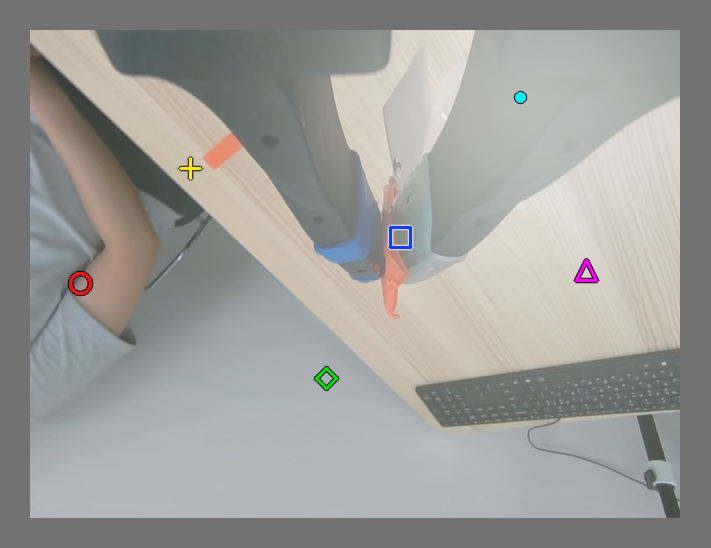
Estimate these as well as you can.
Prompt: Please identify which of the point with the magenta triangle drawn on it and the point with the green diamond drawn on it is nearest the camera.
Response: the point with the magenta triangle drawn on it

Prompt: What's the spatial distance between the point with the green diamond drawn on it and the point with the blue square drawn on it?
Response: 76.2 centimeters

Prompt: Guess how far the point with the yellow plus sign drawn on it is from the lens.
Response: 49.3 centimeters

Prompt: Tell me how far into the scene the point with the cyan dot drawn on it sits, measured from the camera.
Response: 6.8 centimeters

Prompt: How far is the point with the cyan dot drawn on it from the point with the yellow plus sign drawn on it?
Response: 49.2 centimeters

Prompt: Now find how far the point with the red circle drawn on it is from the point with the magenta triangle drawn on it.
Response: 76.0 centimeters

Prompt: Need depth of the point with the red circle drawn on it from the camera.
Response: 66.9 centimeters

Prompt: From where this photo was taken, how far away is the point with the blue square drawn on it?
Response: 12.2 centimeters

